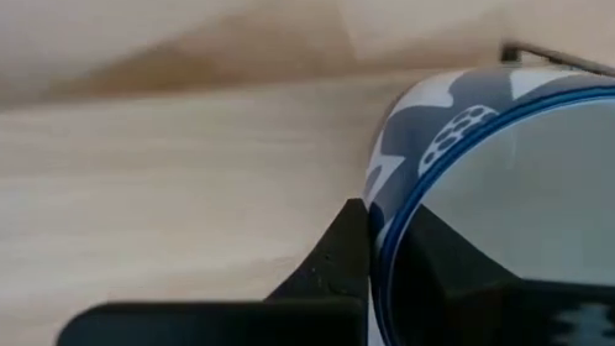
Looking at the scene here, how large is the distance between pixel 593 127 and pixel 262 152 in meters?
0.120

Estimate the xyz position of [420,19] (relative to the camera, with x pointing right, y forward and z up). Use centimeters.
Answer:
(6.0, 20.5, 8.2)

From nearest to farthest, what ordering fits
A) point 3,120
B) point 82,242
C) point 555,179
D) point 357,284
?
point 357,284 < point 555,179 < point 3,120 < point 82,242

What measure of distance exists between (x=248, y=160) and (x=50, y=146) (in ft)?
0.256

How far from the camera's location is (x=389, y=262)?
80 mm

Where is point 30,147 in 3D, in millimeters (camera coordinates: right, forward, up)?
(-109, 160, 10)

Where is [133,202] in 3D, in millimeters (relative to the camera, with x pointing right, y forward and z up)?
(-76, 177, -12)

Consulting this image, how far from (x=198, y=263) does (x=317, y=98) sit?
0.102 metres

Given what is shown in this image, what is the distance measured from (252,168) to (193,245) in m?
0.051

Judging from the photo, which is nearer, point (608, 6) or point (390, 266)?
point (390, 266)

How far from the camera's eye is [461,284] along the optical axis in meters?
0.060

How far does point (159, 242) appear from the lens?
0.625 feet

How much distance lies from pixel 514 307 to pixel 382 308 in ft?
0.163

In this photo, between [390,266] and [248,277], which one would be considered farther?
[248,277]

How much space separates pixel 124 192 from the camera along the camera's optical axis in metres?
0.174

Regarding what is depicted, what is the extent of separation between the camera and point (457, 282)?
0.200ft

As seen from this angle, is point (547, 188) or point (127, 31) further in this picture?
point (127, 31)

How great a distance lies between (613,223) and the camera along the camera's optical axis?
0.117 metres

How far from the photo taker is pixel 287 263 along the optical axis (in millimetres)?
211

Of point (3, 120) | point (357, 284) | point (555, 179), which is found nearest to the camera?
point (357, 284)

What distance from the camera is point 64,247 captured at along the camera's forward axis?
0.184 m

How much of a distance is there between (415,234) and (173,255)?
0.147 m

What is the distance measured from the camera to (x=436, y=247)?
73mm
